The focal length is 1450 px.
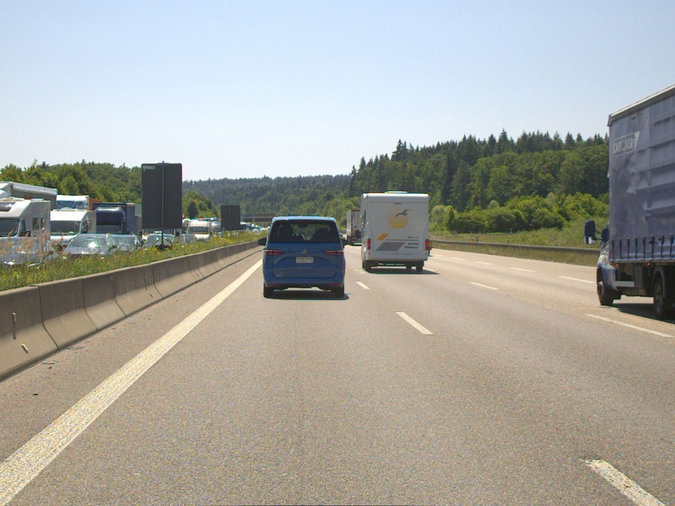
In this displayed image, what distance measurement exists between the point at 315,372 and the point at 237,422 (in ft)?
13.9

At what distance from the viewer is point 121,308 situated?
911 inches

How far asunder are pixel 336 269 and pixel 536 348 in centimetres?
1239

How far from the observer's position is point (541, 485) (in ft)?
29.1

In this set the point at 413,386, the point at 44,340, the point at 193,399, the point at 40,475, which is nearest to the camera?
the point at 40,475

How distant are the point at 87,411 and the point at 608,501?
5241 mm

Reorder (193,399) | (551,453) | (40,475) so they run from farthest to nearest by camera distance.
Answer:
1. (193,399)
2. (551,453)
3. (40,475)

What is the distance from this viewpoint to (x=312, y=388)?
13.9 metres

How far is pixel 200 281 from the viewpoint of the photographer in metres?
39.2

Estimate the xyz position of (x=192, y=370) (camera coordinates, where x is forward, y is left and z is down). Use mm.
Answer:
(15602, 1571, 1265)

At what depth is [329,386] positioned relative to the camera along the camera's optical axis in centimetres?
1425

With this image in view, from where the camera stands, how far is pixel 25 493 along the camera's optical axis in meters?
8.39

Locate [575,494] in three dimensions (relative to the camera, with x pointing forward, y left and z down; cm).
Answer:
(852, -139, 141)

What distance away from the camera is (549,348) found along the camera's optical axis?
63.1 feet

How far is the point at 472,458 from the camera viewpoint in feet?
31.9

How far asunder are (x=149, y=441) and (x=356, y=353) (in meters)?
7.79

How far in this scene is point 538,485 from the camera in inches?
346

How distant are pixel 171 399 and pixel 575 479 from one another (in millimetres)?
4957

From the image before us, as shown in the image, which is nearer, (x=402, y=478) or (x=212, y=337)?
(x=402, y=478)

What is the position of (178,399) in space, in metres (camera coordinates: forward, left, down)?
(13.02, 1.43, 1.32)

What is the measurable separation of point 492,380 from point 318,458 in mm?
5586

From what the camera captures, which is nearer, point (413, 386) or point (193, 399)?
point (193, 399)

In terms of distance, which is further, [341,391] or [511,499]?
[341,391]
